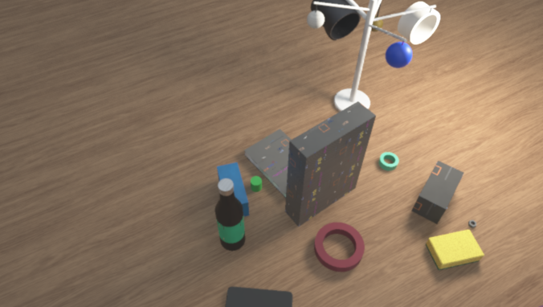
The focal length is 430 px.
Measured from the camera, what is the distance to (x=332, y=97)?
132.4 cm

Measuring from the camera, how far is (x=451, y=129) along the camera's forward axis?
1246 millimetres

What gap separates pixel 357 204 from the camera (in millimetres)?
1089

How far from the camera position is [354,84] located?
4.058 feet

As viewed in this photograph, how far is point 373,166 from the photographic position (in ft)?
3.813

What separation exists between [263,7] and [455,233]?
42.04 inches

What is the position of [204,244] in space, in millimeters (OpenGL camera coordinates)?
(-158, -215, -1017)

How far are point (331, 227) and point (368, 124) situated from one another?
0.270 m

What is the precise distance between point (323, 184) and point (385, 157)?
11.30 inches

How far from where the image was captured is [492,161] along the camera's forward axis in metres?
1.176

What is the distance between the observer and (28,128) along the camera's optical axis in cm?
123.5

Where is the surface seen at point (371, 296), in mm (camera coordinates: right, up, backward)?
(217, -310, -946)

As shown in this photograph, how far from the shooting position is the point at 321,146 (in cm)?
84.8

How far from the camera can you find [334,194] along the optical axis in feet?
3.463

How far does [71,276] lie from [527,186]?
1139 millimetres

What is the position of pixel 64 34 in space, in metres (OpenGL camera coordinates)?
(-0.746, 0.431, -1.516)
